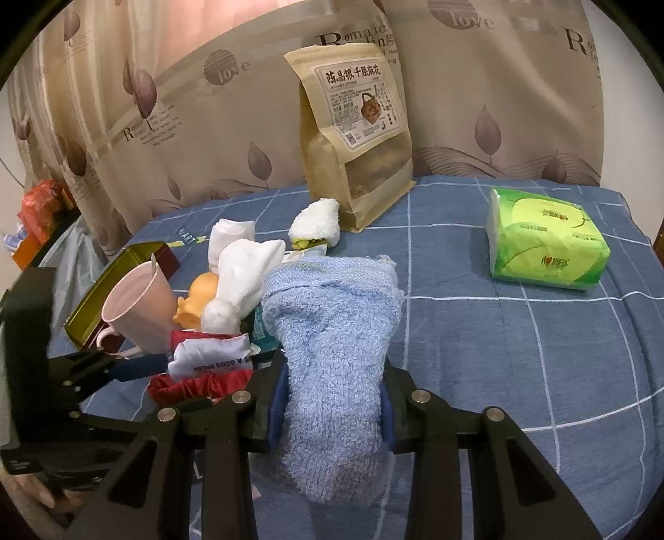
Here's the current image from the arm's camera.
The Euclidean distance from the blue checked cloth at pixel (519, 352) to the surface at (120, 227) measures 107.9 centimetres.
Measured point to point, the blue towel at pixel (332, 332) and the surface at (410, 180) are 36.4 centimetres apart.
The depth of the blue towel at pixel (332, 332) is 10.5 centimetres.
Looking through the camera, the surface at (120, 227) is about 67.8 centimetres away.
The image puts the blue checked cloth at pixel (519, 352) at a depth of 16.3 centimetres.
